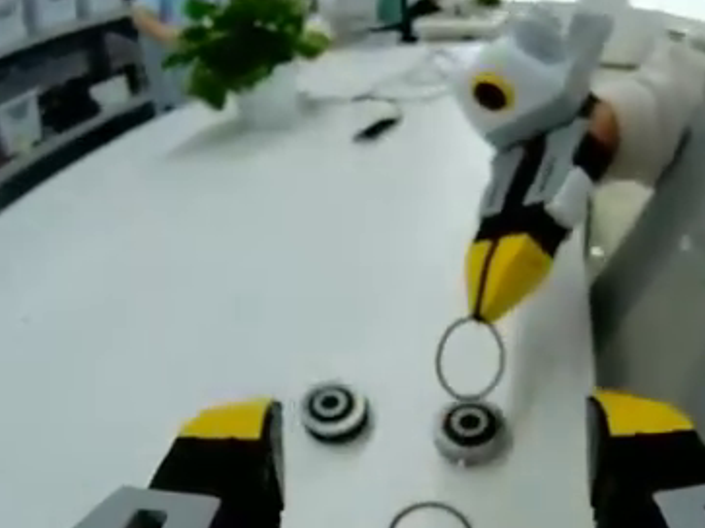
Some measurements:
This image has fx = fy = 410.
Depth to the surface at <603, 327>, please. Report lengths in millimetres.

293 millimetres

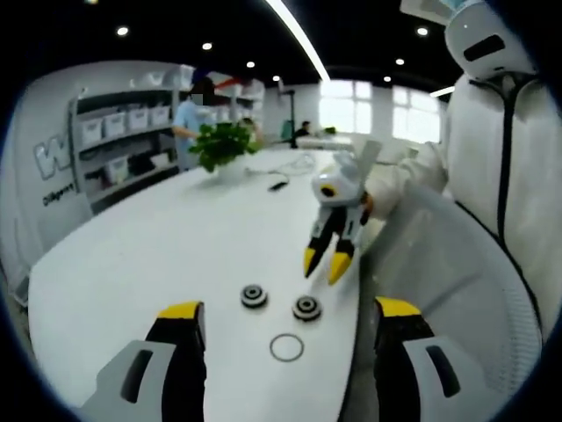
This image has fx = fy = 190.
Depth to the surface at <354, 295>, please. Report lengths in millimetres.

278 millimetres

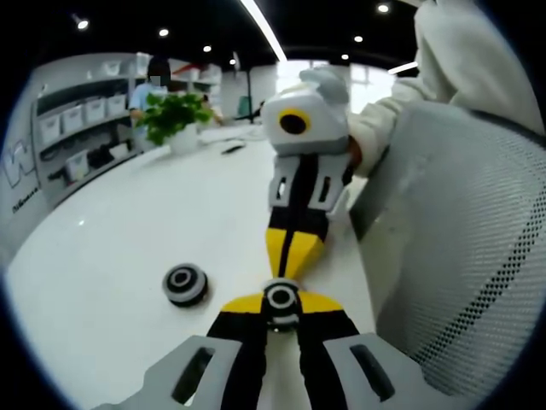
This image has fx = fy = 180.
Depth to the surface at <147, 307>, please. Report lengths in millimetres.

120 millimetres

